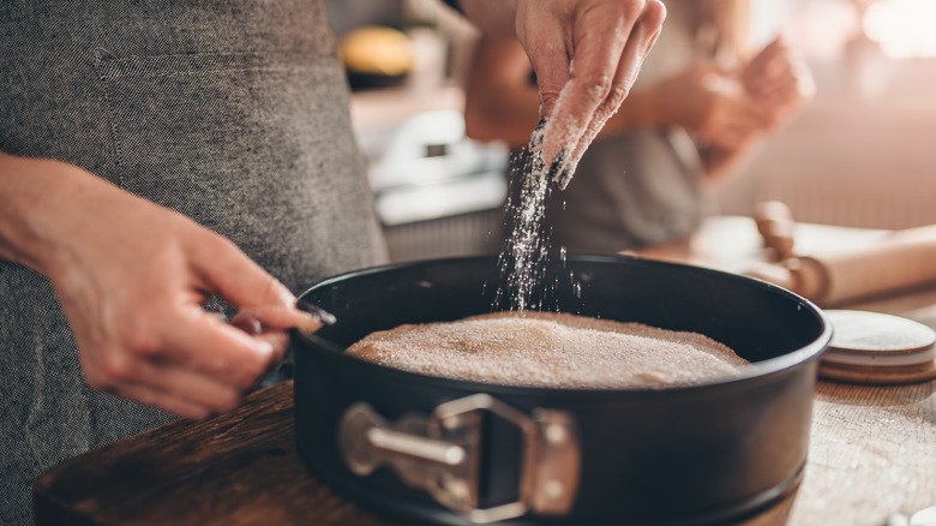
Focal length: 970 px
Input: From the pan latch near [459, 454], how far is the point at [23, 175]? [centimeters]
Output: 24.4cm
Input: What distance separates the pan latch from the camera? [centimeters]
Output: 39.6cm
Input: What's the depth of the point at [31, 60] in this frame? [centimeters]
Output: 51.5cm
